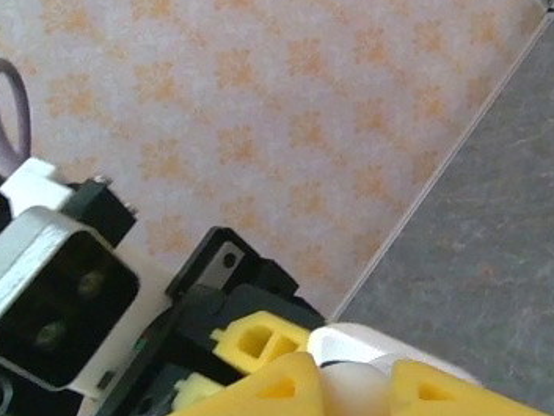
Let me know the depth of the point at (x=138, y=41). I need it in cm. -> 72.3 centimeters or so.
Which is nearest the camera out of the point at (x=71, y=98) and the point at (x=404, y=372)? -> The point at (x=404, y=372).
Distance of the point at (x=267, y=231) from the lens in cm? -> The camera is 83.4 centimeters from the point at (x=267, y=231).
What depth would a depth sensor at the camera report for the point at (x=473, y=171) in cm? -> Approximately 73.9 centimeters.
Please report the distance between the lens and the point at (x=32, y=8). I need it in cm. -> Estimated at 68.2 centimeters.
Please tell me the depth of the point at (x=209, y=242) as seen from the camera. I need it in cm. -> I'd say 25.4 centimeters.
how far is the point at (x=32, y=8) from the point at (x=71, y=98) in real life
I need it in cm. -> Approximately 10.2 centimeters.
